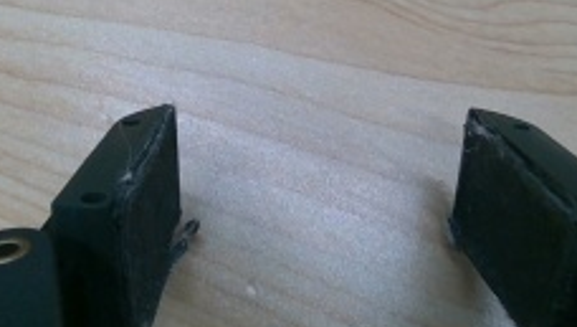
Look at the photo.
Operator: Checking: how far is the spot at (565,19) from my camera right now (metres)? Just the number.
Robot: 0.136
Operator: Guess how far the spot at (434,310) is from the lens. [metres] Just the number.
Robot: 0.105
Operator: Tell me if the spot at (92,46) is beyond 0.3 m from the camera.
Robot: no
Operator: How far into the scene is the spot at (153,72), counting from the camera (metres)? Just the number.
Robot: 0.125
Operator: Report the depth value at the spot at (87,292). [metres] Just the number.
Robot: 0.069
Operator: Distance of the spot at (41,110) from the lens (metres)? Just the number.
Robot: 0.120
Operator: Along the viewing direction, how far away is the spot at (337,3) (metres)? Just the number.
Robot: 0.136
